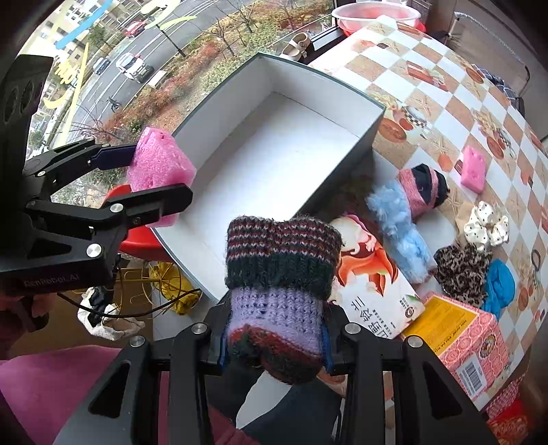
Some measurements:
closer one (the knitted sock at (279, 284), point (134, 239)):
the knitted sock at (279, 284)
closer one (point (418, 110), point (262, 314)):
point (262, 314)
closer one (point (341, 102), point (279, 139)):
point (341, 102)
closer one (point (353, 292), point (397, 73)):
point (353, 292)
